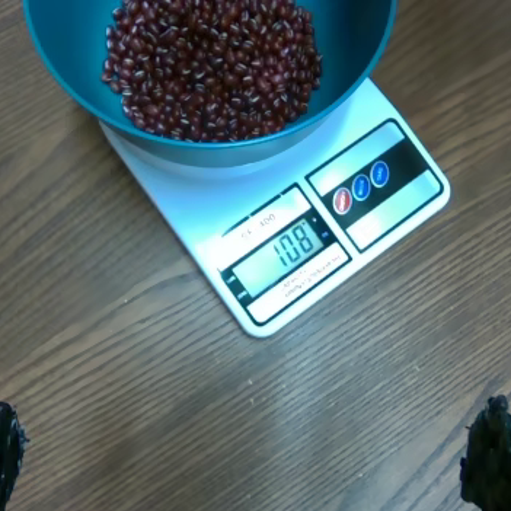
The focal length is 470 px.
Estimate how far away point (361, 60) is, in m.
0.22
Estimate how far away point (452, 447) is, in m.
0.27
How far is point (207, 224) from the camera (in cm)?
27.0
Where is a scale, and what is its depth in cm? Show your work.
Location: (284, 220)
Endpoints: (180, 236), (379, 92)
Size in pixels = sqrt((379 - 180)^2 + (236 - 92)^2) = 246 px
Real size: about 14.9 cm
Depth = focal length * real size / size in pixels = 470 * 14.9 / 246 = 28.5 cm
